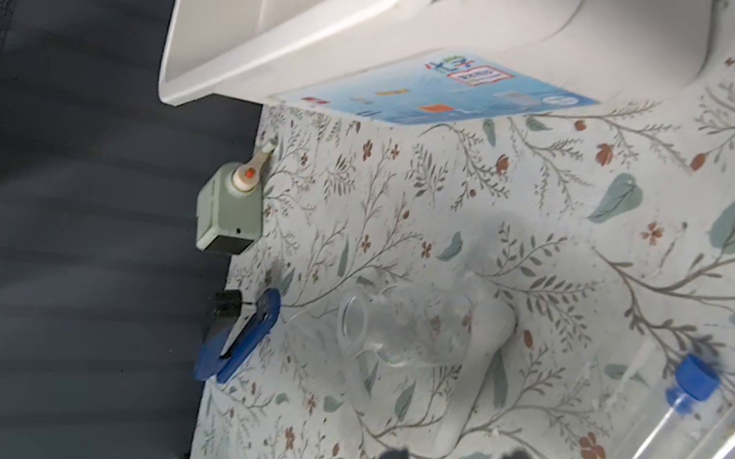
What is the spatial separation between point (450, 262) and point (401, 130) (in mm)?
125

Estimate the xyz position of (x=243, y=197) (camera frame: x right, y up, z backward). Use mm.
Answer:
(-133, 38, -665)

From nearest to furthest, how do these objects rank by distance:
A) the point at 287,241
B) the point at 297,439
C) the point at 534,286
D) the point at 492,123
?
the point at 534,286 → the point at 492,123 → the point at 297,439 → the point at 287,241

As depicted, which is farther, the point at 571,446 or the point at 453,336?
the point at 453,336

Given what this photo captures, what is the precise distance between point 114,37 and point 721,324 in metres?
0.70

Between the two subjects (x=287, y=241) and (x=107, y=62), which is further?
(x=107, y=62)

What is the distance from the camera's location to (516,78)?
24.1 cm

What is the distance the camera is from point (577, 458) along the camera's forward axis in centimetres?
27.4

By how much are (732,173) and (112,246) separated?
68.2 centimetres

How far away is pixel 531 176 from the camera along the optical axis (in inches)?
12.77

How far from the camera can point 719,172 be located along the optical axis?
0.740ft

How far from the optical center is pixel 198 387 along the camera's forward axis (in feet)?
2.63

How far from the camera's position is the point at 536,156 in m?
0.32

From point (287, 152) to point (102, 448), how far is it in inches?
15.83

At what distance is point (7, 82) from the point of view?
26.00 inches

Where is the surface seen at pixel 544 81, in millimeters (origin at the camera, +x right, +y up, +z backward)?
(80, 63, -239)

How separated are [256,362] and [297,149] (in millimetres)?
213

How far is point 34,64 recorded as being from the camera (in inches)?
26.41

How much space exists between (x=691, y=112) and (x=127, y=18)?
0.67 meters

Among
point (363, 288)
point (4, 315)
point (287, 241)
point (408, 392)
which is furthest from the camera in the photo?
point (4, 315)

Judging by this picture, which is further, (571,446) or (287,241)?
(287,241)

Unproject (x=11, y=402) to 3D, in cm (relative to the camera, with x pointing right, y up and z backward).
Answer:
(-37.5, -17.0, -70.5)

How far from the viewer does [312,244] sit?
21.98 inches
